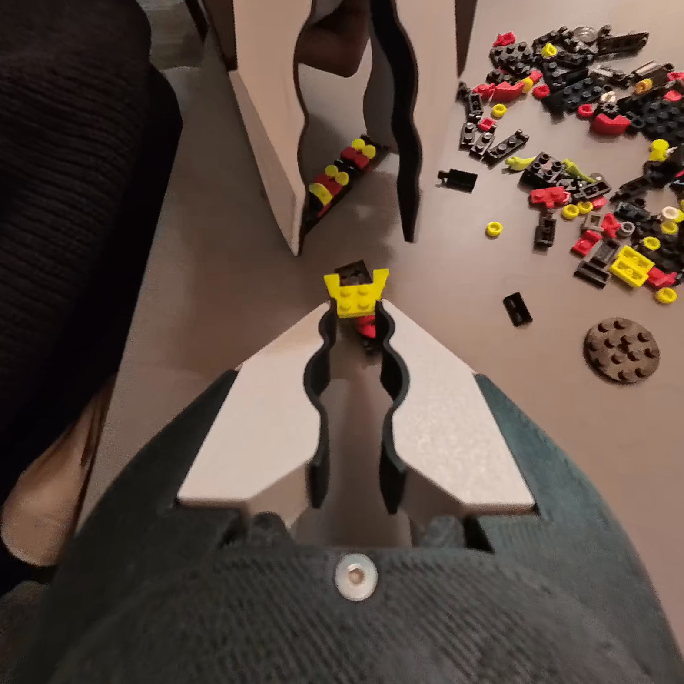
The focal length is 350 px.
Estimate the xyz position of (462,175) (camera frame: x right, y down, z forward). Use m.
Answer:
(0.069, -0.096, 0.195)

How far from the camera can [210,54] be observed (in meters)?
0.252

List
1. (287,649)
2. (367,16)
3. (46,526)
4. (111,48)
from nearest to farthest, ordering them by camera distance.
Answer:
1. (287,649)
2. (367,16)
3. (111,48)
4. (46,526)

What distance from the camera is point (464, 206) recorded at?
19.6cm

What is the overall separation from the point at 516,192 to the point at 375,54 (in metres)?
0.105

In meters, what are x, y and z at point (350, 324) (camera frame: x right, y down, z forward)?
(0.005, -0.010, 0.182)

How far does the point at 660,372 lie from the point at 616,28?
239 mm

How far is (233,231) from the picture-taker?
0.206 meters

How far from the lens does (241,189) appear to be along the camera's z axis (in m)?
0.215

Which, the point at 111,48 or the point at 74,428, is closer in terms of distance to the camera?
the point at 111,48

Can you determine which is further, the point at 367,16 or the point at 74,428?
the point at 74,428

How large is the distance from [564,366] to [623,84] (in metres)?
0.192

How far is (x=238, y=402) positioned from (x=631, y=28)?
0.346 metres

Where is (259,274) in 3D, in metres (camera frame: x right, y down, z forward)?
(-0.046, -0.038, 0.196)

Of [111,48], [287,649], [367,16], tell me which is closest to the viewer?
[287,649]

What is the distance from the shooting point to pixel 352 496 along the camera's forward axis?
158 mm

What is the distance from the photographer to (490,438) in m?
0.075

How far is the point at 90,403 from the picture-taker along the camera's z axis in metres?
0.216

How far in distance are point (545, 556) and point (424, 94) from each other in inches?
5.91

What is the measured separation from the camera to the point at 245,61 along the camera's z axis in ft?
0.365

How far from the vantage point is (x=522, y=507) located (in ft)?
0.205

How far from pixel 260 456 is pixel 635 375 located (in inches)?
6.89
